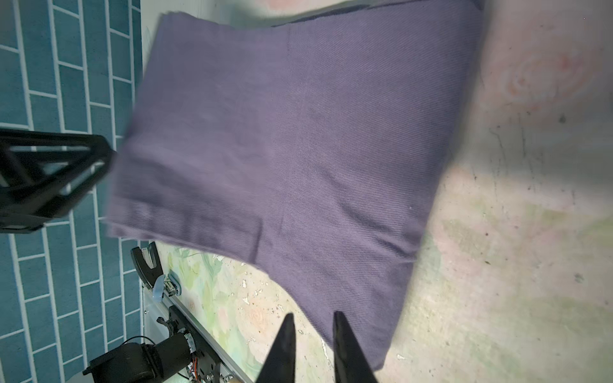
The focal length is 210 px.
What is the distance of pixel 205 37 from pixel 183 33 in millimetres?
24

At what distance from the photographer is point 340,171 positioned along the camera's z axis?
0.576 feet

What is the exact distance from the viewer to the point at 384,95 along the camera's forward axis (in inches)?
6.24

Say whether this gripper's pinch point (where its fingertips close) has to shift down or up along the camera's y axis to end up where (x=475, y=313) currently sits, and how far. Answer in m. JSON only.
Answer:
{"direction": "down", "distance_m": 0.029}

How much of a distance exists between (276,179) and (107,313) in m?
0.709

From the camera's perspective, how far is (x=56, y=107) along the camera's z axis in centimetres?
44.7

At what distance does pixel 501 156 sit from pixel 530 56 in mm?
57

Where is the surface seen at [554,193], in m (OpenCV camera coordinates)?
(0.148, -0.004, 0.131)

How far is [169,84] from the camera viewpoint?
22.3 cm

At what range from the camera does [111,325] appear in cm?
59.5

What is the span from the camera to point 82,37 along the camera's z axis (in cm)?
45.5

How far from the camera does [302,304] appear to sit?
218 mm

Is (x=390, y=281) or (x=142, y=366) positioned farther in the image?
(x=142, y=366)

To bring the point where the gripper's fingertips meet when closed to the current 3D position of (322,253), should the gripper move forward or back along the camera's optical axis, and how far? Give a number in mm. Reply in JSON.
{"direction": "forward", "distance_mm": 95}

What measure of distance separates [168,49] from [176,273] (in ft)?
1.385

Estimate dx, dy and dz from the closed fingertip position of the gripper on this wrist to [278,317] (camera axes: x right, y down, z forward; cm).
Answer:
(-4.3, 9.7, 19.3)

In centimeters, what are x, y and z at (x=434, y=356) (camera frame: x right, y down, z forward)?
(10.2, 12.2, 17.9)

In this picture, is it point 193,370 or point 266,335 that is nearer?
point 266,335

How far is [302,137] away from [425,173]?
0.336 feet

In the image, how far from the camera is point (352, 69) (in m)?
0.168

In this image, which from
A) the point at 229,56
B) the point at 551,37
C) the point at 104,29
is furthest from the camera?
the point at 104,29

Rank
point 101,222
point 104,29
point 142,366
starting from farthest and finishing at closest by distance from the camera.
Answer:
point 101,222
point 104,29
point 142,366

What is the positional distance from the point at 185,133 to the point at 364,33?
183 mm

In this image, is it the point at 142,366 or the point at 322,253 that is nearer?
the point at 322,253

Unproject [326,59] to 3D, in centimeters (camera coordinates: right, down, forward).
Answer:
(1.3, -11.0, 18.1)

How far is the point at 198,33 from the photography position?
23.9 centimetres

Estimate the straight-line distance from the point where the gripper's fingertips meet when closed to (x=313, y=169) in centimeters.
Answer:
11.8
